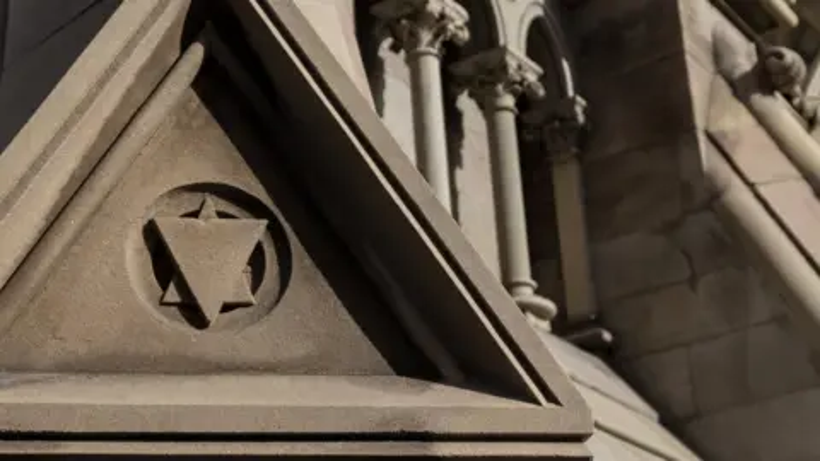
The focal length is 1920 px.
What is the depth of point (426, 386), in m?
4.82
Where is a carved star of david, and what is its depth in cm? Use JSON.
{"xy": [209, 260], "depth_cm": 485.8}
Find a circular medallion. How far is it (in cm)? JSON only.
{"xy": [210, 256], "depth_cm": 486.2}
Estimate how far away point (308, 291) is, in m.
4.89
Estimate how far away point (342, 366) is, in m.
4.84
